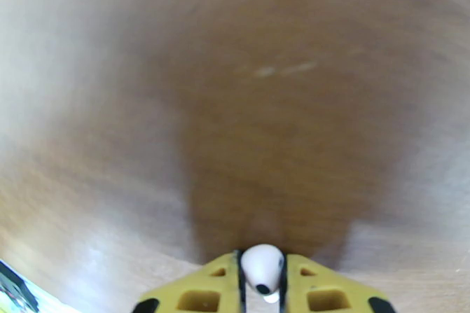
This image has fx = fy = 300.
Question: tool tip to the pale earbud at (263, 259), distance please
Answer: 1.2 cm

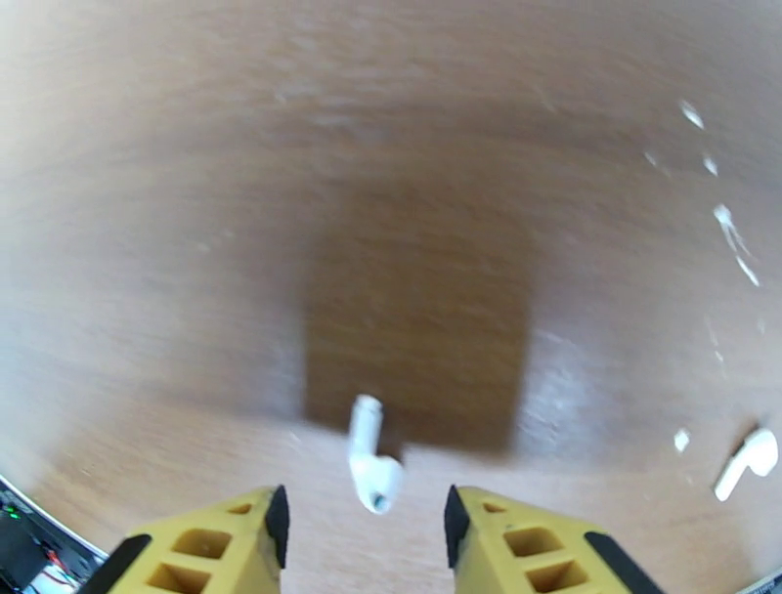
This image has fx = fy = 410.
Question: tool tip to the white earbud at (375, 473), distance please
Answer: 2.6 cm

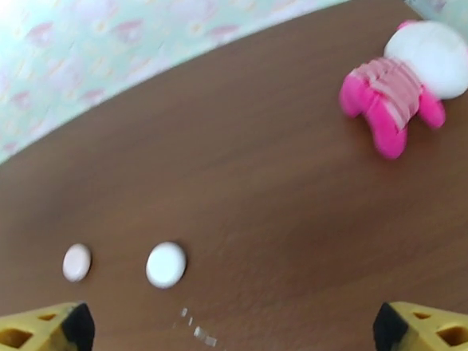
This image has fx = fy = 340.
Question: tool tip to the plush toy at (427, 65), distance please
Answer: 36.4 cm

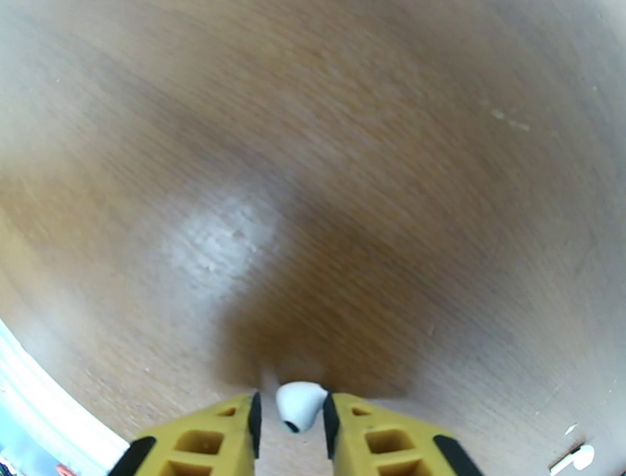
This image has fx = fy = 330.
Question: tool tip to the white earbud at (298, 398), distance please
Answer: 0.4 cm

